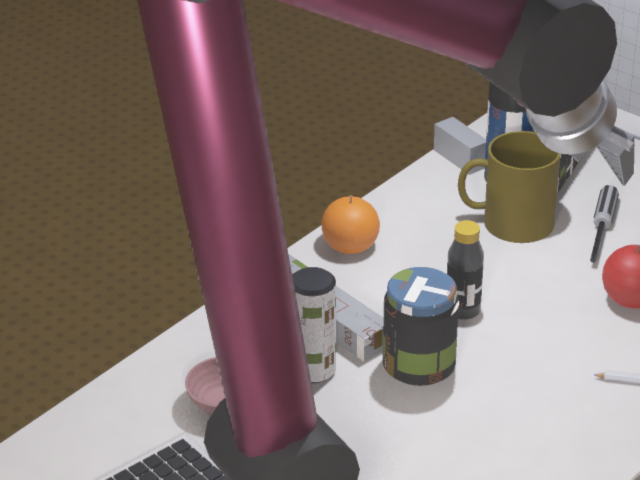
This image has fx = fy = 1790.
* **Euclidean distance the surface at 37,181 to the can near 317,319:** 162 cm
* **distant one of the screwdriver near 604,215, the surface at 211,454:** the screwdriver near 604,215
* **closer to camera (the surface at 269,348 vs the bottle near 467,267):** the surface at 269,348
